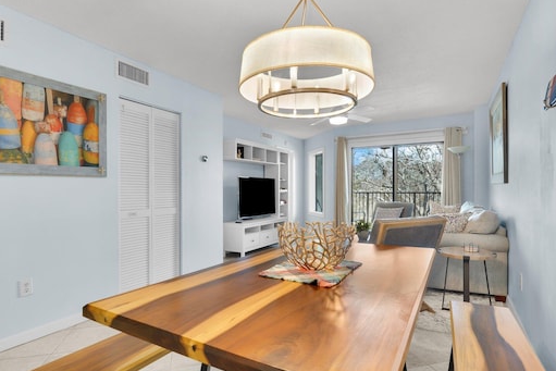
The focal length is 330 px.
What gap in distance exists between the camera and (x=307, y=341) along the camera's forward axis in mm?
766

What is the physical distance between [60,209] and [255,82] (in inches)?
78.4

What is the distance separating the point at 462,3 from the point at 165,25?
2.18 m

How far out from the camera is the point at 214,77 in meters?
3.69

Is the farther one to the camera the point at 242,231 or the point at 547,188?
the point at 242,231

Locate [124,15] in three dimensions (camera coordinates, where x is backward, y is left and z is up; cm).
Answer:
(-244, 113, 125)

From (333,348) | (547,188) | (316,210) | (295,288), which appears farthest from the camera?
(316,210)

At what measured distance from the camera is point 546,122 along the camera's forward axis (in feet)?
5.68

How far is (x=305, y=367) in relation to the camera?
656mm

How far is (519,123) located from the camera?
8.10ft

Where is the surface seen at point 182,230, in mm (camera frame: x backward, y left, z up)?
(-3757, 1090, -508)

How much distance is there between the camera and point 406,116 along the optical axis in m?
5.86

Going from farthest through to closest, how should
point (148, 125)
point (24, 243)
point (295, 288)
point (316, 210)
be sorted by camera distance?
point (316, 210) > point (148, 125) > point (24, 243) > point (295, 288)

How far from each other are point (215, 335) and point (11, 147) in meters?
2.39

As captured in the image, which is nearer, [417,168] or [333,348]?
[333,348]

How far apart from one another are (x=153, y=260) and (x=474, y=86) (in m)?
4.33

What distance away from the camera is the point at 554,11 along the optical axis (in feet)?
5.57

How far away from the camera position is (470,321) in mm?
1484

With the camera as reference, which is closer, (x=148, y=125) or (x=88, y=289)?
(x=88, y=289)

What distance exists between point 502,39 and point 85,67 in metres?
3.56

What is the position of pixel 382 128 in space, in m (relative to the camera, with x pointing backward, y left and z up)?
(-6.48, -2.05, 1.11)

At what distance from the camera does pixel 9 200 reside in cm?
232

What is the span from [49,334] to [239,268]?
2.05 metres
